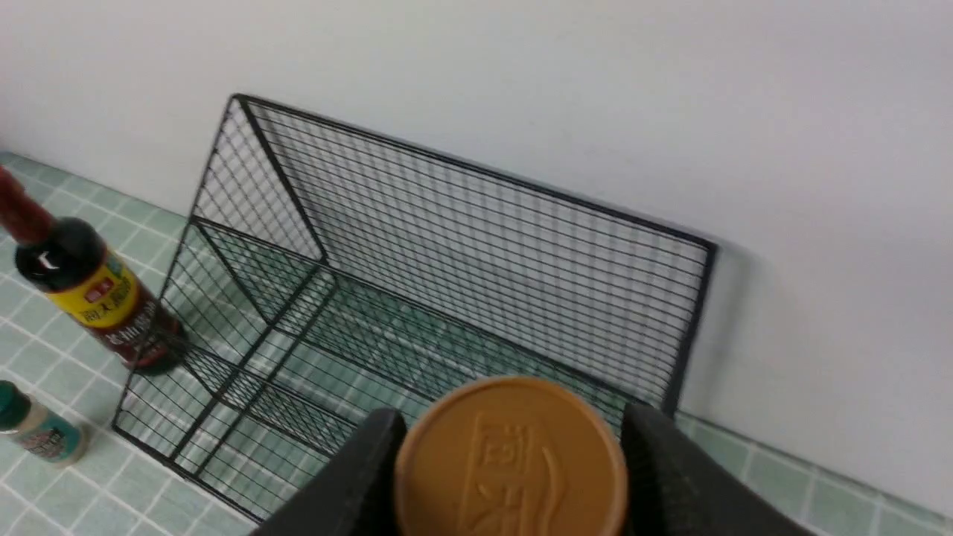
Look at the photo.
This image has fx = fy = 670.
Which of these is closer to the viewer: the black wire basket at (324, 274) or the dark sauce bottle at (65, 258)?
The dark sauce bottle.

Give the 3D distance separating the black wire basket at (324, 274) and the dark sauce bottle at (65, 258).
26.2 centimeters.

